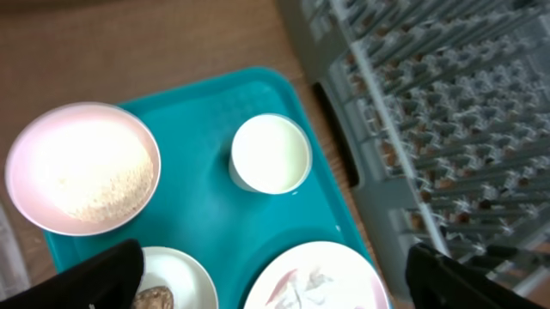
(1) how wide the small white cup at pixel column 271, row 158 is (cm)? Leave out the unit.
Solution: 7.9
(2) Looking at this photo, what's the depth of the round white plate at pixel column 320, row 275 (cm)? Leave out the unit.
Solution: 31.0
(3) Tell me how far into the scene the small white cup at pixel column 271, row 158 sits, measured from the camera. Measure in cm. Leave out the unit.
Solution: 27.8
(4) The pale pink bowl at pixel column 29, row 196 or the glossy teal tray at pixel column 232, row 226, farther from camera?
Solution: glossy teal tray
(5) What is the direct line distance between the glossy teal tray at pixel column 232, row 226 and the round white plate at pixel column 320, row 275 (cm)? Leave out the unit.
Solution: 11.3
